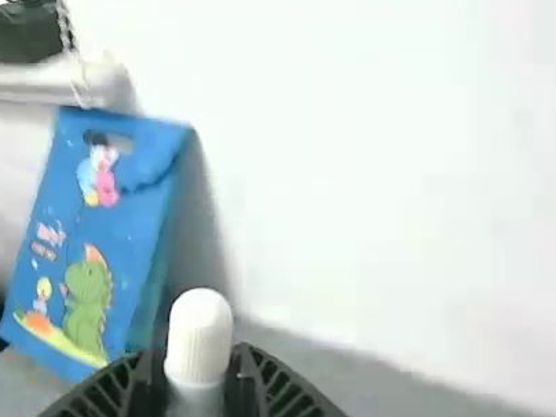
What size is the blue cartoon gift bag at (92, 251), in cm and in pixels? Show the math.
Actual size ~ 26.9 cm
Edge pixels: (64, 376), (123, 116)
Size in the image = sqrt((123 - 64)**2 + (376 - 116)**2) = 267 px
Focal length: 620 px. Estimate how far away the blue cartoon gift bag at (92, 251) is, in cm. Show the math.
Distance = focal length * actual size / size in the image = 620 * 26.9 / 267 = 62.5 cm
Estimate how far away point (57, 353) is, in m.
0.636
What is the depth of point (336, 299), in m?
0.581
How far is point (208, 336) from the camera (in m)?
0.117
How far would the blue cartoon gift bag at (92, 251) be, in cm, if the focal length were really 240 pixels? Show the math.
Distance = focal length * actual size / size in the image = 240 * 26.9 / 267 = 24.2 cm
